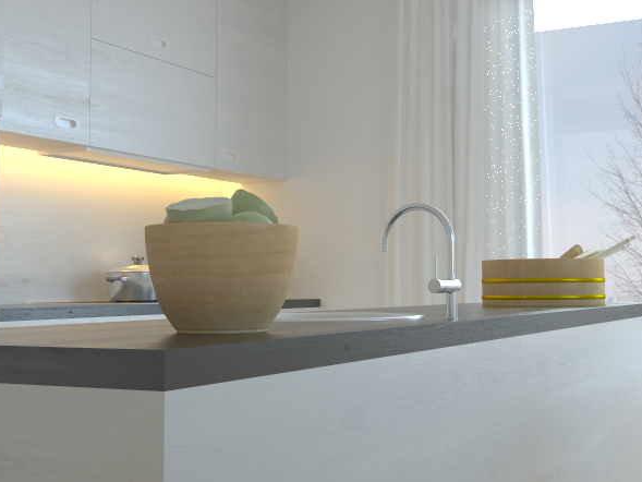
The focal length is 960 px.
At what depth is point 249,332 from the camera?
127cm

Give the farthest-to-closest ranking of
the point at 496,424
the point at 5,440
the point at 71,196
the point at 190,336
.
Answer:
1. the point at 71,196
2. the point at 496,424
3. the point at 190,336
4. the point at 5,440

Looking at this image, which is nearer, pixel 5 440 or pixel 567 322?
pixel 5 440

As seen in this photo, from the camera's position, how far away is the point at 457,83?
14.4 ft

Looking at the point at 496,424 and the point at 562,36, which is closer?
the point at 496,424

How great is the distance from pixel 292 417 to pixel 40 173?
3.14m

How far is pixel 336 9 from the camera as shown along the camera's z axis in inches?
190

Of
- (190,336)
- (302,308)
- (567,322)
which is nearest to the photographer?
(190,336)

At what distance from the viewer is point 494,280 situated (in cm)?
286

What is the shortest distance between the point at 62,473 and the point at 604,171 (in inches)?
142

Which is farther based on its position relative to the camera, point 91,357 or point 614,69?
point 614,69

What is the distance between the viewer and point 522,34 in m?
4.28

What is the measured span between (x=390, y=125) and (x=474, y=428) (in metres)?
3.05

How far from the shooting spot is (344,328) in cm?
137

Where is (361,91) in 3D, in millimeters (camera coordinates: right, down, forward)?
(200, -740, 4743)

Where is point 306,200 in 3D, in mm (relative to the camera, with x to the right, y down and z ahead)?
(-70, -207, 4874)

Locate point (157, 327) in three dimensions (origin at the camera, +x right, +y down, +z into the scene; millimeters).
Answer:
(-246, 130, 1481)

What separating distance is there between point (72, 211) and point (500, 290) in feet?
6.89

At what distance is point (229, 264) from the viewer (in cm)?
122

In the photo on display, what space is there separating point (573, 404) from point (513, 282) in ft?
2.11

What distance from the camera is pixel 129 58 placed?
3.93 m

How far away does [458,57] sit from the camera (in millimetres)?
4395

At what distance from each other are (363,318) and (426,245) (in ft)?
9.09
